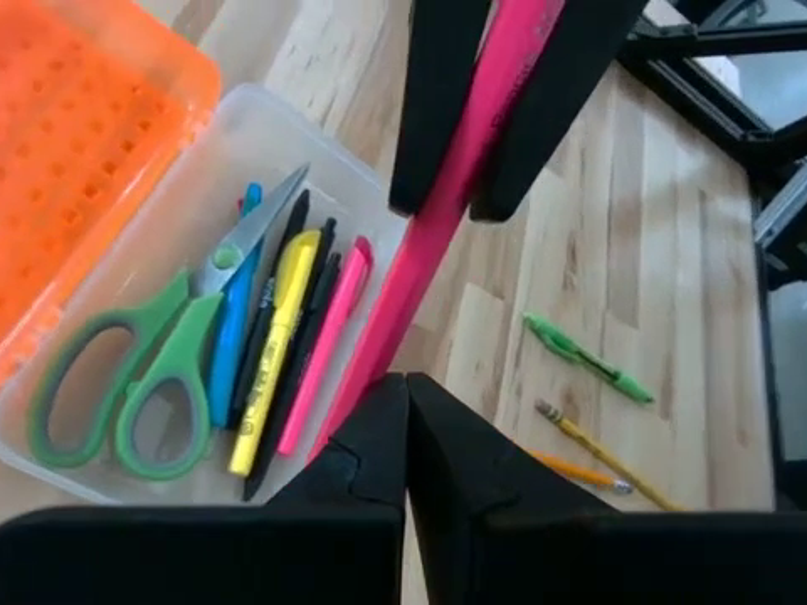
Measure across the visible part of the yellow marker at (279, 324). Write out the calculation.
Real span ≈ 13.2 cm
Opposite edges: (241, 474), (304, 232)
Span in the image = sqrt((304 - 241)^2 + (474 - 232)^2) = 250 px
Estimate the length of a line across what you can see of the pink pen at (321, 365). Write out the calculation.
Real span ≈ 13.3 cm
Opposite edges: (290, 455), (366, 241)
Span in the image = sqrt((366 - 290)^2 + (455 - 241)^2) = 227 px
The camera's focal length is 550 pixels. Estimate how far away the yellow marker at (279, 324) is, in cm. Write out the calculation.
Distance from the camera = focal length * real span / span in the image = 550 * 13.2 / 250 = 29.0 cm
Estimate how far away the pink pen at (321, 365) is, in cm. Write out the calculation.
Distance from the camera = focal length * real span / span in the image = 550 * 13.3 / 227 = 32.2 cm
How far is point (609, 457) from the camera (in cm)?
38.8
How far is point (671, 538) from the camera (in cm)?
3.5
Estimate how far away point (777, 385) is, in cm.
53.7
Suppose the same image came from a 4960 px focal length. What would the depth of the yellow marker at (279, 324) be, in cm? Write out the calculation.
Distance from the camera = focal length * real span / span in the image = 4960 * 13.2 / 250 = 261.9 cm
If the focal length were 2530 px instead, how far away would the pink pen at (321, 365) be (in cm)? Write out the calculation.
Distance from the camera = focal length * real span / span in the image = 2530 * 13.3 / 227 = 148.2 cm
